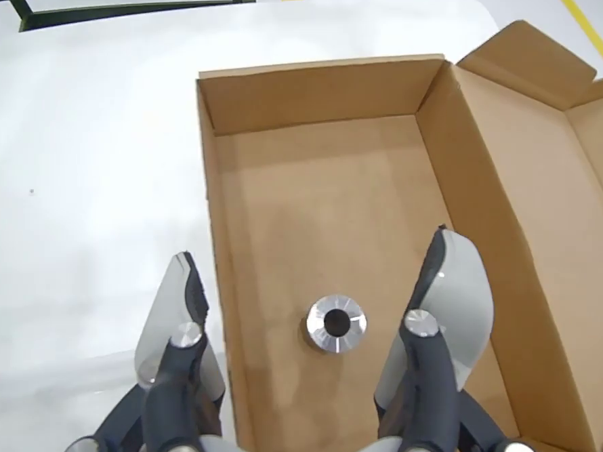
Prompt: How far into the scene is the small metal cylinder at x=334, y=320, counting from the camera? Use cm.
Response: 20.8 centimetres

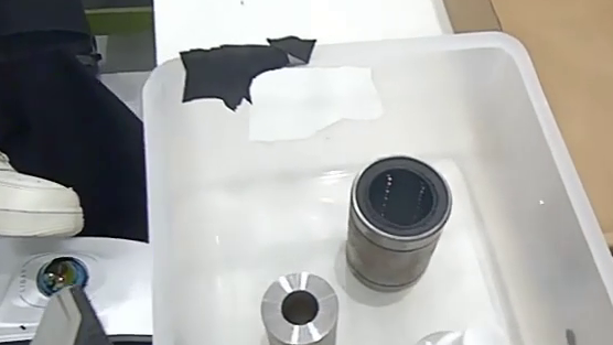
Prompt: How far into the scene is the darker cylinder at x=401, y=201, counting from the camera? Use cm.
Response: 29.5 centimetres

